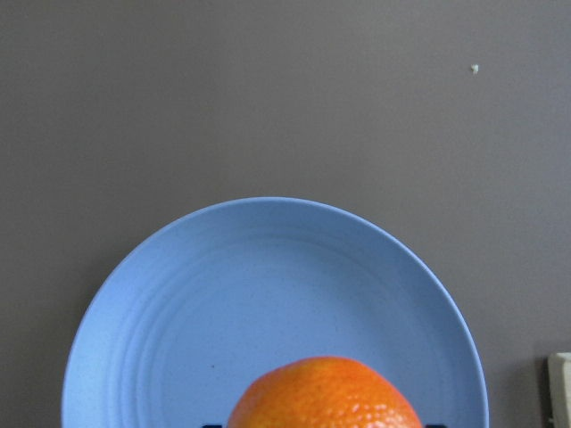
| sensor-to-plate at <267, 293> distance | 0.245 meters. |
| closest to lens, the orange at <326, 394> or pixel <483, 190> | The orange at <326, 394>. |
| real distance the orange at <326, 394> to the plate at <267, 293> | 0.115 meters. |
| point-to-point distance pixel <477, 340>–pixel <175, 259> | 0.182 meters. |
